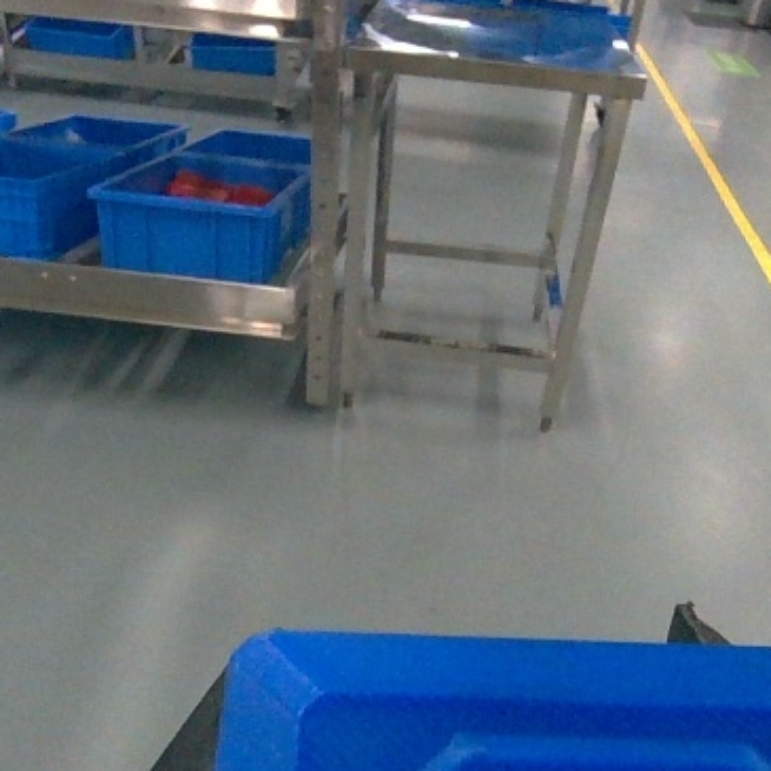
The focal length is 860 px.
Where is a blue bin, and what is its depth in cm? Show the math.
Position in the image: (153, 231)
Endpoints: (98, 205), (298, 226)
Apparent span = sqrt((298 - 98)^2 + (226 - 205)^2) = 201 px
True span ≈ 39.5 cm
Depth = focal length * true span / apparent span = 860 * 39.5 / 201 = 169.0 cm
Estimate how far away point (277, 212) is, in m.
1.625
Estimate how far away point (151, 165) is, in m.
1.865
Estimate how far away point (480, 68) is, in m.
1.538
